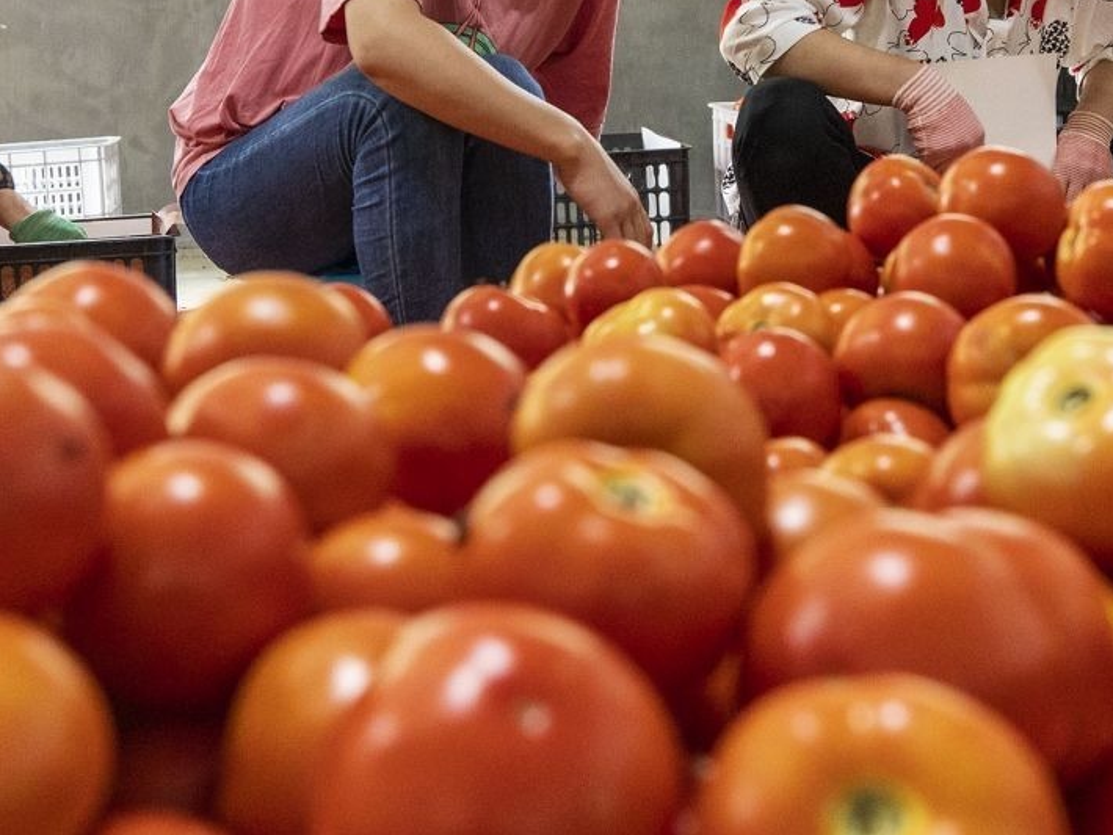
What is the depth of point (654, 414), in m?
0.765
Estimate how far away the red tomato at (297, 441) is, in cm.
72.5
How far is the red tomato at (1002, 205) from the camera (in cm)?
156.3
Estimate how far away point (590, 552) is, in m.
0.636
